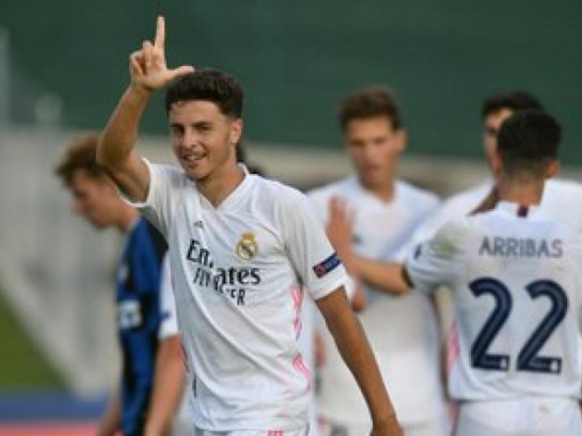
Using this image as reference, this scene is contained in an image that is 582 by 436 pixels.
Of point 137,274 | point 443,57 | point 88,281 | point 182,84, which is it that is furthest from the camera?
point 443,57

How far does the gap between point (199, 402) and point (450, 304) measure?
2819 centimetres

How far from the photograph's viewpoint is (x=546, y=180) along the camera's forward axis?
17.9 m

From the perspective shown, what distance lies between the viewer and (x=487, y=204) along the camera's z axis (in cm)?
1846

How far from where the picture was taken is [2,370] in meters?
42.0

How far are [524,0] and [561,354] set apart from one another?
32608 mm

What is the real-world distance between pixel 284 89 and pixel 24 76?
16.3ft

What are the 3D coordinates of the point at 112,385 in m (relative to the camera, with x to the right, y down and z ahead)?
(-1.77, 1.66, 41.03)

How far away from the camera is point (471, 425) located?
17439mm

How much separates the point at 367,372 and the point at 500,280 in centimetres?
193

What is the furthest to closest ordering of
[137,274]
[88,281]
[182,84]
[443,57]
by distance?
[443,57], [88,281], [137,274], [182,84]

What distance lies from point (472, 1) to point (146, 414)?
100 ft

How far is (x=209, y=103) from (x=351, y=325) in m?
0.99

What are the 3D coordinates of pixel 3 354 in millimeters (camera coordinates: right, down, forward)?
(-2973, 1410, 42805)

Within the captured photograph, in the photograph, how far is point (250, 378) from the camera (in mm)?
15008

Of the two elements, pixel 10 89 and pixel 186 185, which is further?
pixel 10 89

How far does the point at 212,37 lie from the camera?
45467 millimetres

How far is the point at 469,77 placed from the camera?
48.7 meters

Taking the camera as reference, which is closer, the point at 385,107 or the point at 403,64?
the point at 385,107

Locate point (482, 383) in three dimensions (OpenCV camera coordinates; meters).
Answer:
(0.80, 0.69, 17.27)

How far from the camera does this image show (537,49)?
49257 millimetres

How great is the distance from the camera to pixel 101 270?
41.3 meters
